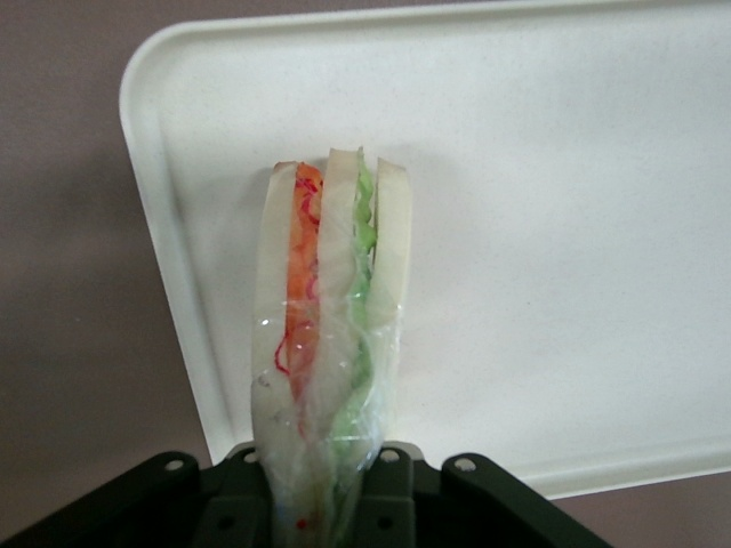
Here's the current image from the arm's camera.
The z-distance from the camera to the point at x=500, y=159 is 20.8 cm.
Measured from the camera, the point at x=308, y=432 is 12.3 cm away.
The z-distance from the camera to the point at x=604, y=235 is 22.9 cm.
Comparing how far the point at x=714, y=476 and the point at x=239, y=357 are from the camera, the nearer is the point at x=239, y=357.
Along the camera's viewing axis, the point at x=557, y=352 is 25.0 cm out.
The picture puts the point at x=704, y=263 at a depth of 24.2 cm.
